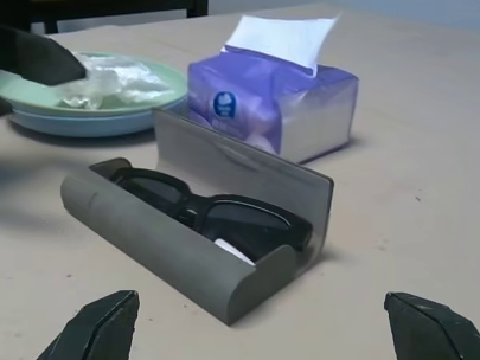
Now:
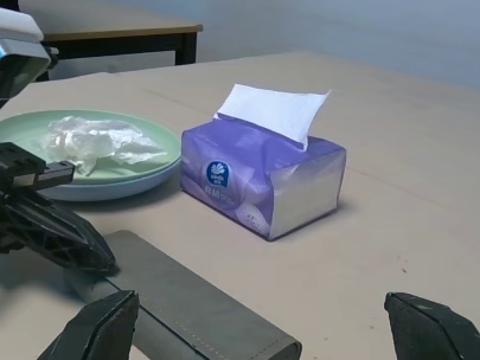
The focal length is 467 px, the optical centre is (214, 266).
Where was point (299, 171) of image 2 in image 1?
[308, 97]
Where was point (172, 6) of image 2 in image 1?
out of view
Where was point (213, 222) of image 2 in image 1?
hidden
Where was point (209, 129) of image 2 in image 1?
[216, 62]
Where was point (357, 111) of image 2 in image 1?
[373, 57]
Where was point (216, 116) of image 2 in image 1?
[223, 49]
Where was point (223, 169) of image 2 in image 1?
[230, 99]
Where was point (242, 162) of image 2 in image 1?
[250, 91]
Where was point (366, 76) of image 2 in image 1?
[384, 25]
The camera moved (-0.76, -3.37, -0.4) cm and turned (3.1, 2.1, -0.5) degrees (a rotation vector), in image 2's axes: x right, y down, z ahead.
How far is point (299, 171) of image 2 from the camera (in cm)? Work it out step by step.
Same point in image 1: (308, 97)
Lens distortion: small
Corrected for the turn = (308, 97) rotated by (-3.1, -2.1, 0.5) degrees = (290, 127)
Parallax in y = 127 - 171 = -44 px
Pixels from centre = 127 - 266 = -139 px
Depth = (focal length · move down - pixels from centre · move ahead) / parallax = (467 · (-3.37) - (-139) · (-0.4)) / (-44) = (-1573.79 - 55.6) / (-44) = -1629.39 / (-44) = 37.0 cm
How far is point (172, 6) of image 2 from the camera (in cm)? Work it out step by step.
Same point in image 1: out of view, so can't triangulate
Depth ≈ 207.7 cm
